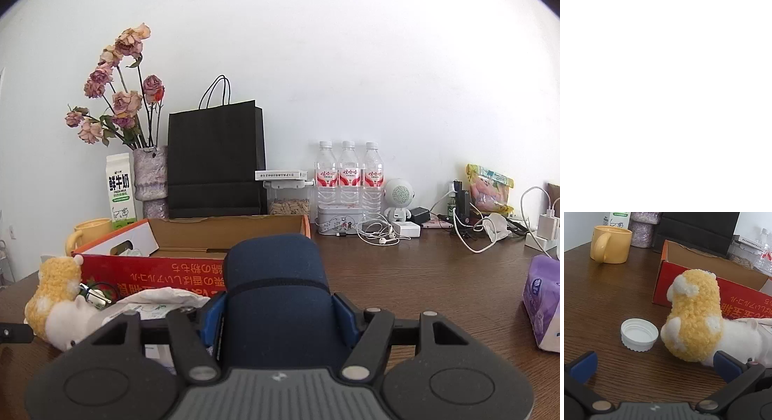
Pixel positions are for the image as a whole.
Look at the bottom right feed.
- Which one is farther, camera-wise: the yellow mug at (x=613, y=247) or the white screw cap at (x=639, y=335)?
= yellow mug
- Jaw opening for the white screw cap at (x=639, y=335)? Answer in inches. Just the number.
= 1.6
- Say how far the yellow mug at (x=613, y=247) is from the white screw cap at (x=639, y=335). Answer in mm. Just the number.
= 266
